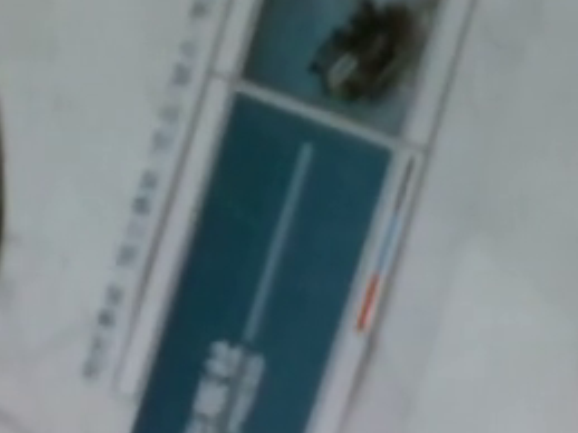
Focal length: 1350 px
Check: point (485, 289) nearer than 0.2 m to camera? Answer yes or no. yes
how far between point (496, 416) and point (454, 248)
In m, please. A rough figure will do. 0.02 m
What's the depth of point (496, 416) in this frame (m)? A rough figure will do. 0.16 m
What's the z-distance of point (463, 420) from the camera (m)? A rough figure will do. 0.16 m
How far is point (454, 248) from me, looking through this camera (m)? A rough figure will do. 0.16 m
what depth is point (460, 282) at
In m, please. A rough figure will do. 0.16 m
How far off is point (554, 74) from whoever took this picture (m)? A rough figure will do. 0.15 m
